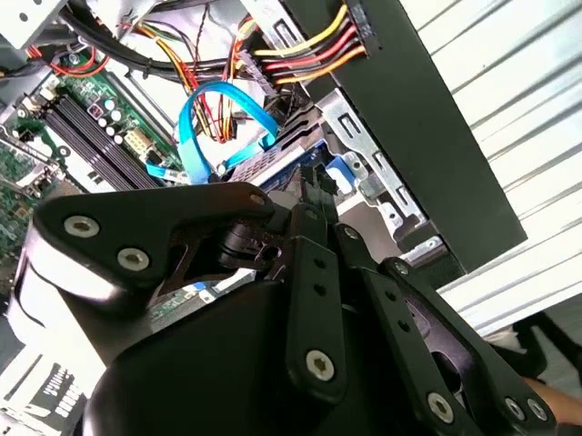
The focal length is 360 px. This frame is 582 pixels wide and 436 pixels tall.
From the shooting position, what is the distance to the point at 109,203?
8.0 centimetres

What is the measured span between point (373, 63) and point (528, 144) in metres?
0.272

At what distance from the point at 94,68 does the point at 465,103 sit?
323 millimetres

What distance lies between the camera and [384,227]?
259mm

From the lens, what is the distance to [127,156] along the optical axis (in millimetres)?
326

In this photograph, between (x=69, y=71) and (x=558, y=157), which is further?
(x=558, y=157)

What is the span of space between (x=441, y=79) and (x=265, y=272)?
11.0 centimetres

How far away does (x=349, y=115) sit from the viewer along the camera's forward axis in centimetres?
16.2

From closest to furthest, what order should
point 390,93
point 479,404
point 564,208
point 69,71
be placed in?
point 479,404, point 390,93, point 69,71, point 564,208

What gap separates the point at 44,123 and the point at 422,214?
32.8 centimetres

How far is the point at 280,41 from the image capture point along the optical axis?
14.9 cm

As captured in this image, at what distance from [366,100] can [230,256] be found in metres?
0.092

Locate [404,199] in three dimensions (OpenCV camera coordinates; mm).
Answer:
(58, -8, 181)

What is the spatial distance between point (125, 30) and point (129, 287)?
9.54 inches

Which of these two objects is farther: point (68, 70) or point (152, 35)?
point (68, 70)

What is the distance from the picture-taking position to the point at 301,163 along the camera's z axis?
0.196 m

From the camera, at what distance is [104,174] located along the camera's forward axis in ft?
1.100

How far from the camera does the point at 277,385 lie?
0.205ft

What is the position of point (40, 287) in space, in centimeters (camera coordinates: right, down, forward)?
(-4.7, 1.4, 6.8)

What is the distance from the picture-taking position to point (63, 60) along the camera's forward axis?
293 mm

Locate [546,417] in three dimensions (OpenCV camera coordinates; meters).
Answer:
(0.060, 0.047, 0.083)

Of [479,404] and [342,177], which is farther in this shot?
[342,177]

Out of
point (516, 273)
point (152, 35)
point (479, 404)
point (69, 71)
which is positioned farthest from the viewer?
point (516, 273)
